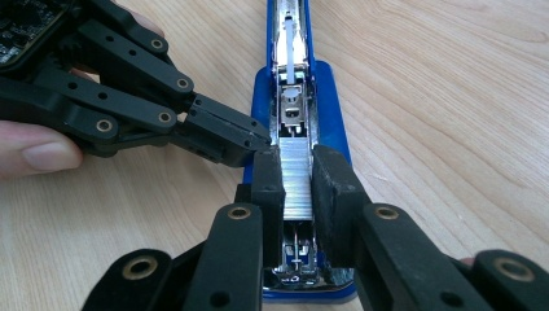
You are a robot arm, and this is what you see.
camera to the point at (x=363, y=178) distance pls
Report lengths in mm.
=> That's 147 mm.
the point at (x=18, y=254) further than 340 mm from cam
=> no
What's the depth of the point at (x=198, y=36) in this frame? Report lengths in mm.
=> Maybe 219 mm.
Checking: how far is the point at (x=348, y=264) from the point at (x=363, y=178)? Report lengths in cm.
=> roughly 7.7 cm
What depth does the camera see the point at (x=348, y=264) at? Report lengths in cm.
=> Estimated at 7.7 cm.
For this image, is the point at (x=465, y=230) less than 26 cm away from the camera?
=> yes
